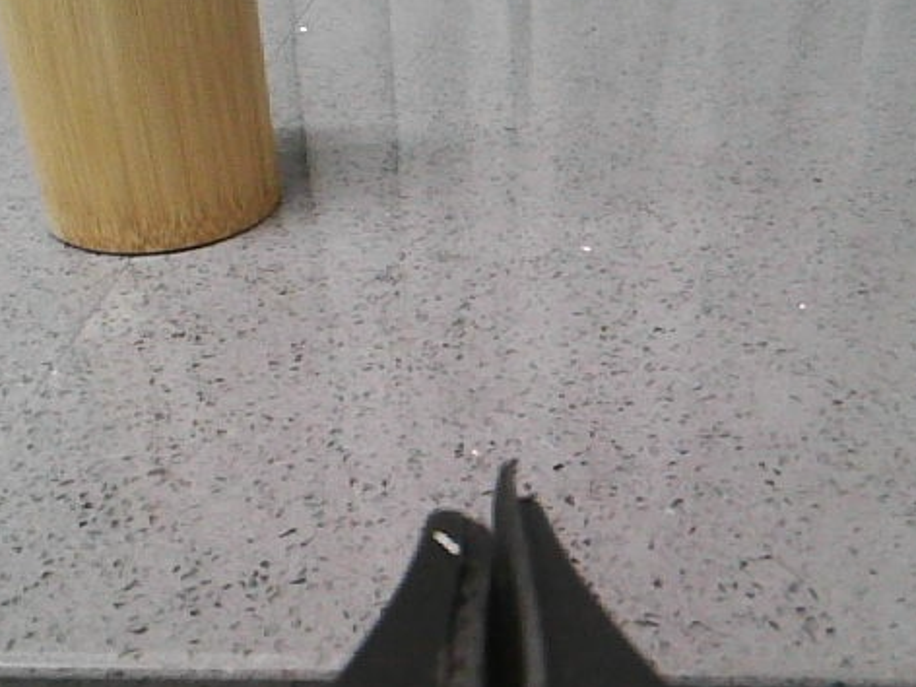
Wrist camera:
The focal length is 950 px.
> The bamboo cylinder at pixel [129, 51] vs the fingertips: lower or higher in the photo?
In the photo, the bamboo cylinder at pixel [129, 51] appears higher than the fingertips.
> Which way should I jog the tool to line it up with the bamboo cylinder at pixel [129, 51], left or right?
Left, as far as I can tell.
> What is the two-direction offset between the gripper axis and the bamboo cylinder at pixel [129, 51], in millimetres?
Move 103 mm to the left and 46 mm up.
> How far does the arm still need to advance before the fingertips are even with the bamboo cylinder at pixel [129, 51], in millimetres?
Still 190 mm.
